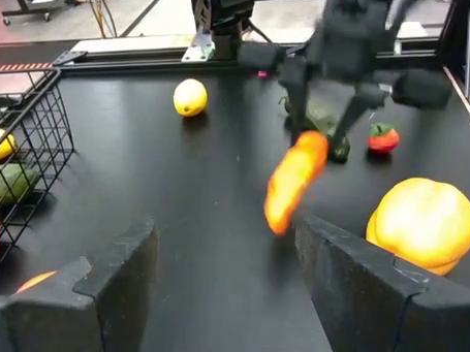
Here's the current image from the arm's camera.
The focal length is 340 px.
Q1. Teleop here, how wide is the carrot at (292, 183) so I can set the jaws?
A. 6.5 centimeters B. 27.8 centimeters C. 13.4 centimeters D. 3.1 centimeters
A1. D

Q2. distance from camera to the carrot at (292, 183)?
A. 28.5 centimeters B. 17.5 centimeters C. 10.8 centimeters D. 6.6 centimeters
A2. A

